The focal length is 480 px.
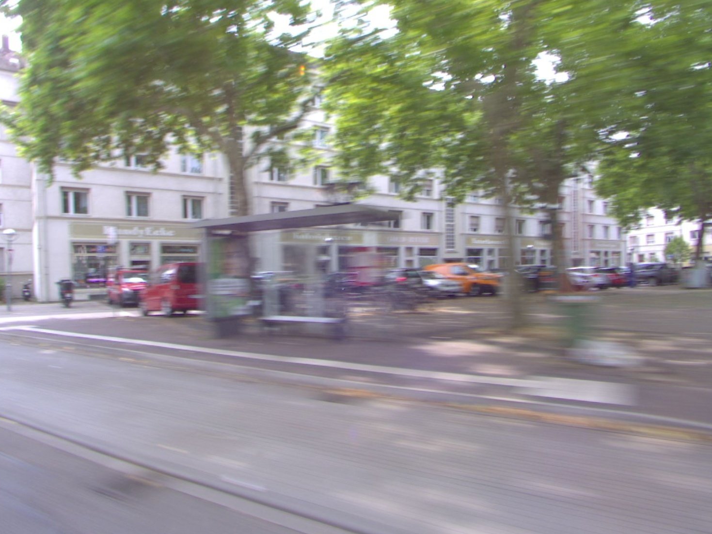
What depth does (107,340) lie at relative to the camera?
10152mm

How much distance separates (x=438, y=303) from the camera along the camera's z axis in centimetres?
2086

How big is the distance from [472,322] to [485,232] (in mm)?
38188

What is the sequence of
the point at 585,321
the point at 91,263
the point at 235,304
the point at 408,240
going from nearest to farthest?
the point at 585,321
the point at 235,304
the point at 91,263
the point at 408,240

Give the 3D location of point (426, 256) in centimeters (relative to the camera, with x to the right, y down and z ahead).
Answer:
(649, -91, 4479)

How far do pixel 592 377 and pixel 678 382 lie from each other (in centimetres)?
95

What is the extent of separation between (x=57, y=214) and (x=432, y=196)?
30894mm

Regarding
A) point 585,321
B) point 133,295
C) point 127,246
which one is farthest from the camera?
point 127,246

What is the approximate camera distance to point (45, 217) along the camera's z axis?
26599mm

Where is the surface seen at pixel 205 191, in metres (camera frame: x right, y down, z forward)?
(-10.31, -4.99, 32.26)

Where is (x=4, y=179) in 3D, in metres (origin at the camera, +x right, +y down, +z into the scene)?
(-25.01, -6.01, 32.77)

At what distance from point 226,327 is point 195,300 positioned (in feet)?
17.7

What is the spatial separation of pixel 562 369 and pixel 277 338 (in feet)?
18.8

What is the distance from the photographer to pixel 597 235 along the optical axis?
62.2 m

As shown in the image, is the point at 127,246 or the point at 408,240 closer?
the point at 127,246

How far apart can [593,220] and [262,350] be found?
61889 millimetres

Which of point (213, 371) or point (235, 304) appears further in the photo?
point (235, 304)

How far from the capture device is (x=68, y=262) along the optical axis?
27.3 meters

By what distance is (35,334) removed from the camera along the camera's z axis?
36.5 feet

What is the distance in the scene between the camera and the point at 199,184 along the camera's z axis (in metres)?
32.0

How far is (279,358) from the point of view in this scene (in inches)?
316

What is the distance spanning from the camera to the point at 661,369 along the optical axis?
22.2 feet
